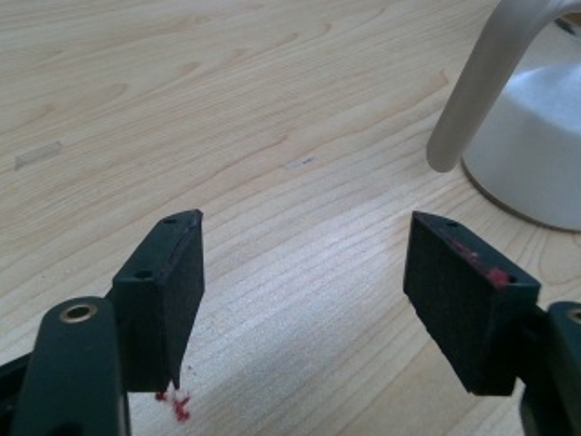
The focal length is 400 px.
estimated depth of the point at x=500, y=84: 5.4 inches
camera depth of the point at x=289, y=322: 5.4 inches
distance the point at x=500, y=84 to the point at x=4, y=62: 10.7 inches
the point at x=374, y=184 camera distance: 7.5 inches
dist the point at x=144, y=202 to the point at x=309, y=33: 7.8 inches
